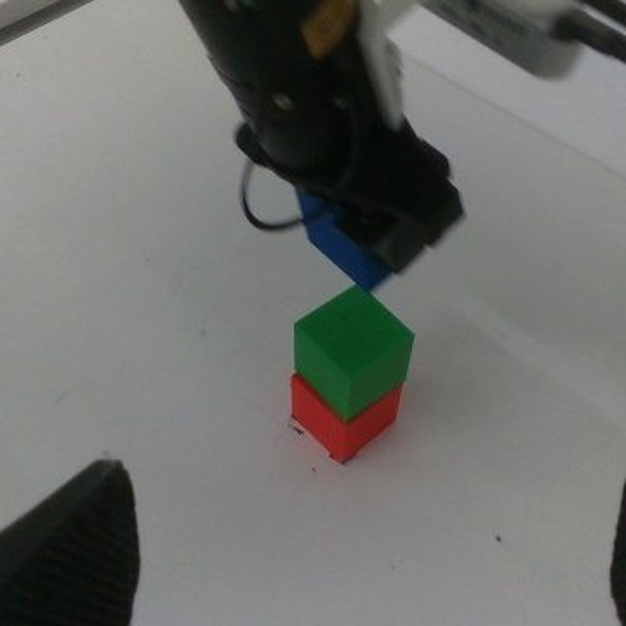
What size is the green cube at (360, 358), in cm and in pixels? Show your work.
Physical span ~ 6.6 cm
Edges: (318, 310), (389, 391)
Span in the image = sqrt((389 - 318)**2 + (391 - 310)**2) = 108 px
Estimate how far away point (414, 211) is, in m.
0.322
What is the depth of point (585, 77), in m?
0.644
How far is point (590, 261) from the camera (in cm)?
62.1
